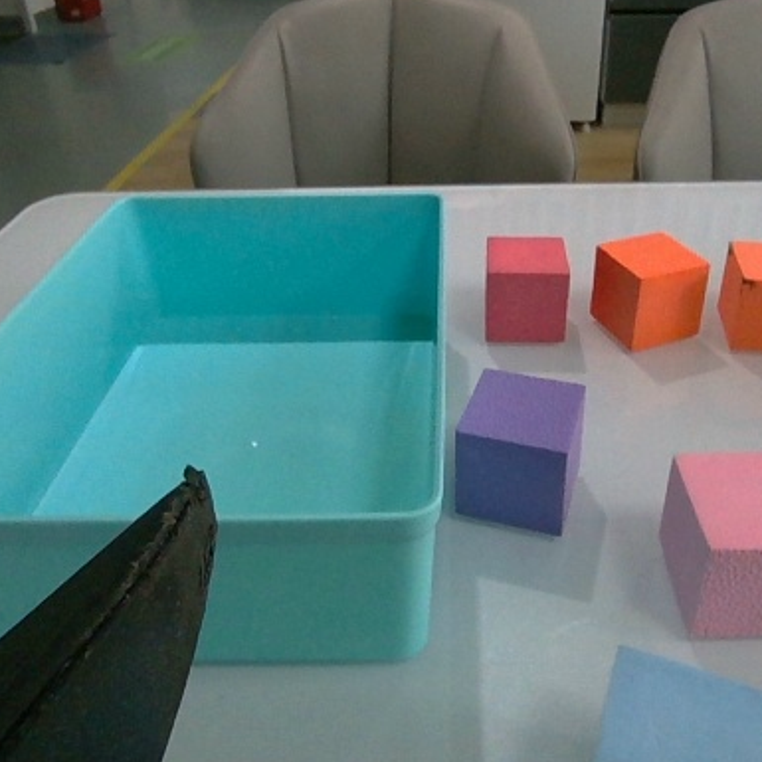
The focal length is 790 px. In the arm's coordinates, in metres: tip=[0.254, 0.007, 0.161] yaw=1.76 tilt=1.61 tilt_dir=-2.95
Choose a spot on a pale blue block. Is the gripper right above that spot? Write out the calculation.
Pale blue block: at (673, 715)
Going straight down, the gripper lands: below the picture
Offset right in the picture ~ 0.078 m
Offset up in the picture ~ 0.093 m
Picture right, in the arm's axes = (cos(yaw), sin(yaw)) = (cos(1.76), sin(1.76)) = (-0.188, 0.982)
Picture up, in the arm's axes = (-sin(yaw), cos(yaw)) = (-0.982, -0.188)
Move = offset right * picture right + offset up * picture up = 0.078 * (-0.188, 0.982) + 0.093 * (-0.982, -0.188) = (-0.106, 0.059) m
Target = tip + move = (0.254, 0.007) + (-0.106, 0.059) = (0.148, 0.066) m
Length of the move = sqrt((-0.106)**2 + 0.059**2) = 0.121 m
Lined up (within 0.02 m)? 0.121 >= 0.02, so no
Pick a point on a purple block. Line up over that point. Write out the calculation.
Purple block: at (519, 430)
Going straight down, the gripper lands: below the picture
Offset right in the picture ~ 0.037 m
Offset up in the picture ~ 0.245 m
Picture right, in the arm's axes = (cos(yaw), sin(yaw)) = (cos(1.76), sin(1.76)) = (-0.188, 0.982)
Picture up, in the arm's axes = (-sin(yaw), cos(yaw)) = (-0.982, -0.188)
Move = offset right * picture right + offset up * picture up = 0.037 * (-0.188, 0.982) + 0.245 * (-0.982, -0.188) = (-0.248, -0.010) m
Target = tip + move = (0.254, 0.007) + (-0.248, -0.010) = (0.006, -0.003) m
Length of the move = sqrt((-0.248)**2 + (-0.010)**2) = 0.248 m
Lined up before moving (within 0.02 m)? 0.248 >= 0.02, so no
